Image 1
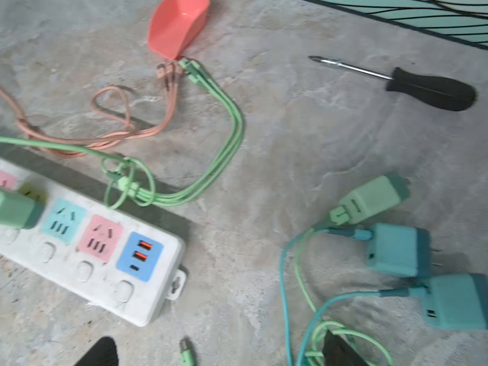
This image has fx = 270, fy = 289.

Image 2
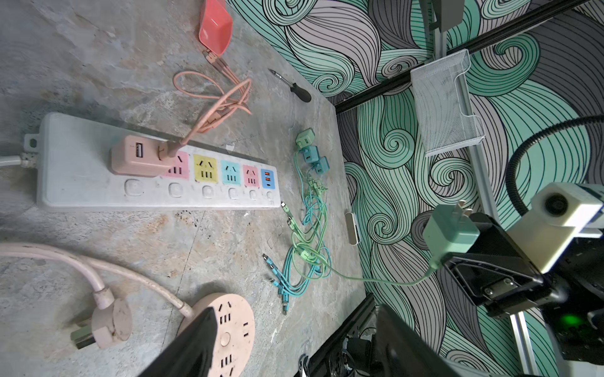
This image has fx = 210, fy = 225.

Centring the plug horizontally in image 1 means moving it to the left.
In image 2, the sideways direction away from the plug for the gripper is right.
